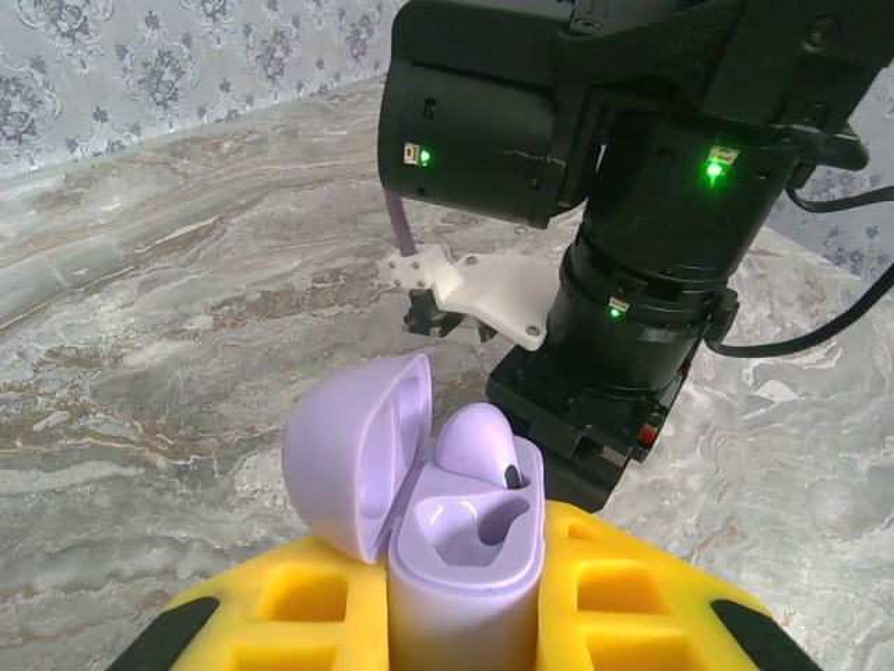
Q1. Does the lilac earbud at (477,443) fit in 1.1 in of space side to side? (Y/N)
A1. Y.

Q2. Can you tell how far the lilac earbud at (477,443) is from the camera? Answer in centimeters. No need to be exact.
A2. About 9 cm.

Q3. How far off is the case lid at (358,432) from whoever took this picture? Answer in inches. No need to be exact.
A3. About 3 in.

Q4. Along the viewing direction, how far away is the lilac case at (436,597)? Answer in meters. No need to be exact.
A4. About 0.07 m.

